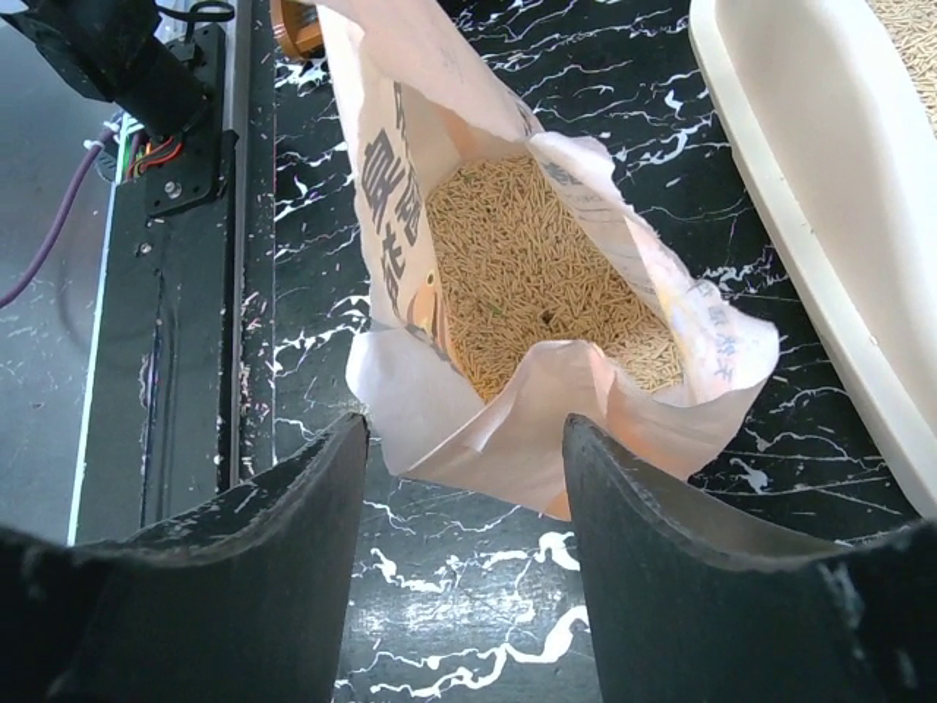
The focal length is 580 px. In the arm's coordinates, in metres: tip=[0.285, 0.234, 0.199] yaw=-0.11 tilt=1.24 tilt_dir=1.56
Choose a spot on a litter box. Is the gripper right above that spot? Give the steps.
Litter box: pixel (814, 95)
Going straight down, the gripper lands at: (467, 432)
Offset right in the image ≈ 0.123 m
Offset up in the image ≈ 0.137 m
Image right, in the arm's axes = (cos(yaw), sin(yaw)) = (cos(-0.11), sin(-0.11)) = (0.994, -0.110)
Image up, in the arm's axes = (-sin(yaw), cos(yaw)) = (0.110, 0.994)
Move = offset right × image right + offset up × image up = 0.123 × (0.994, -0.110) + 0.137 × (0.110, 0.994) = (0.137, 0.123) m
Goal = tip + move = (0.285, 0.234) + (0.137, 0.123) = (0.422, 0.357) m
Length of the move = √(0.137² + 0.123²) = 0.184 m
Lined up (within 0.02 m)? 0.184 ≥ 0.02, so no
